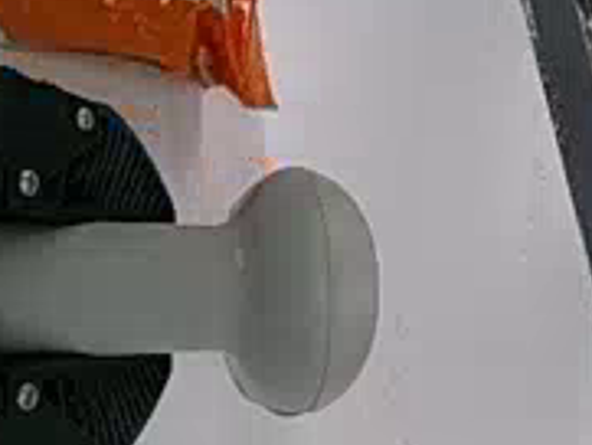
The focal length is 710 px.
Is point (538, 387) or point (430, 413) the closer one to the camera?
point (430, 413)

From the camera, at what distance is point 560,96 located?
7.188 feet

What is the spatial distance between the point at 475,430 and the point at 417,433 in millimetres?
47

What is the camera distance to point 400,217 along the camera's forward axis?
396mm

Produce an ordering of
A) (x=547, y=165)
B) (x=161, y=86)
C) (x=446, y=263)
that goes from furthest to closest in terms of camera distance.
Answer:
(x=547, y=165), (x=446, y=263), (x=161, y=86)

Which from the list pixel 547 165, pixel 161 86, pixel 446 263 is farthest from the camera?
pixel 547 165

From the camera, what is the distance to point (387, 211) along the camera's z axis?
39.1 centimetres

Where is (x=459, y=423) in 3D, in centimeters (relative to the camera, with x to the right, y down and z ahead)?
(8.9, 10.9, 37.2)

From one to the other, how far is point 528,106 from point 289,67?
0.223 m

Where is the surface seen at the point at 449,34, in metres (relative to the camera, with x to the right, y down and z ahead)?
(0.106, -0.127, 0.485)

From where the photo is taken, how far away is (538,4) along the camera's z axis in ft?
7.473

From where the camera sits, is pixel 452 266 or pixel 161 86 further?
pixel 452 266

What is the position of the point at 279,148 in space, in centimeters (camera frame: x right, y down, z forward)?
(-0.6, -3.6, 35.8)

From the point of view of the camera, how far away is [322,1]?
41.5 cm

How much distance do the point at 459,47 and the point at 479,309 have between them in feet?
0.614

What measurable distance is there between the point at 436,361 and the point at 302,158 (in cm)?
13.0

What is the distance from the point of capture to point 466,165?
1.475 ft

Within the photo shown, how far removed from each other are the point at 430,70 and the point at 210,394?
26.5cm

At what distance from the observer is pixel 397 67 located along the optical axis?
0.438m

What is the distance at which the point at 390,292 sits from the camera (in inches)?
14.62

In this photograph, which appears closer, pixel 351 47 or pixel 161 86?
pixel 161 86

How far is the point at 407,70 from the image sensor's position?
1.455 ft

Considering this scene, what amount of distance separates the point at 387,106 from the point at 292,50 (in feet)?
0.223
